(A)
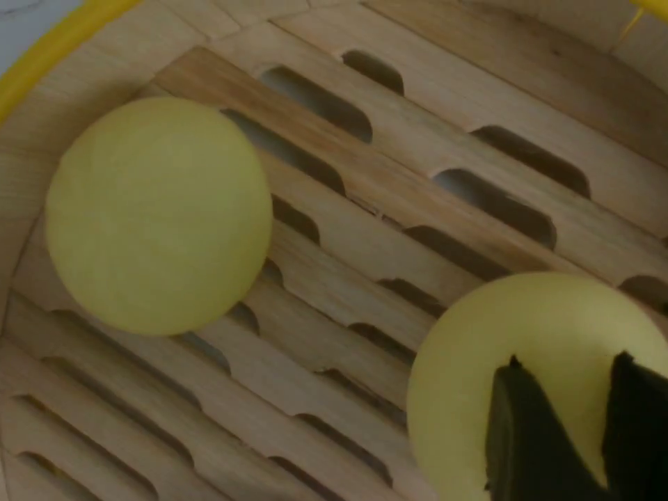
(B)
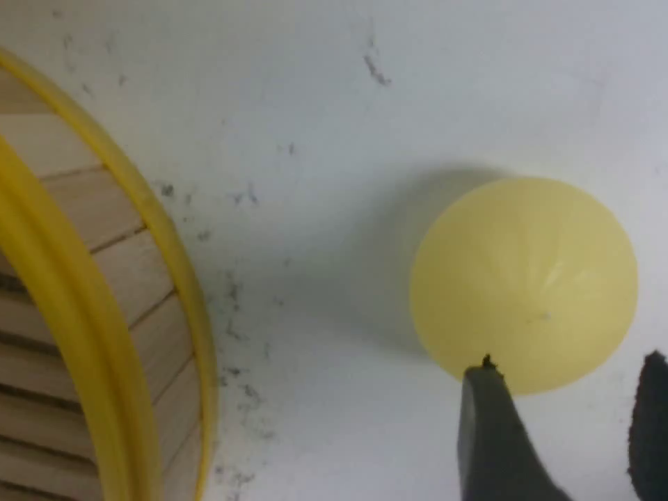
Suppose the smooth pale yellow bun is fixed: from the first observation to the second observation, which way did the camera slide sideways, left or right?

left

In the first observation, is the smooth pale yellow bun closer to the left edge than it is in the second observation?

yes

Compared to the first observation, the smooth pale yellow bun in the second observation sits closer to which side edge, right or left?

right

